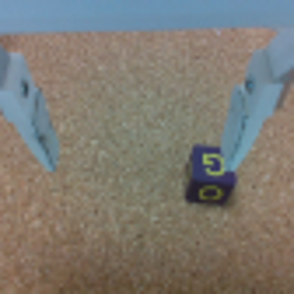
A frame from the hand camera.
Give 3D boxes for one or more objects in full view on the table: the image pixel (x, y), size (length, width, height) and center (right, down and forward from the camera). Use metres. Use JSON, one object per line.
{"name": "purple letter cube", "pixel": [208, 180], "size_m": [0.037, 0.037, 0.035], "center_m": [0.050, 0.024, 0.306]}

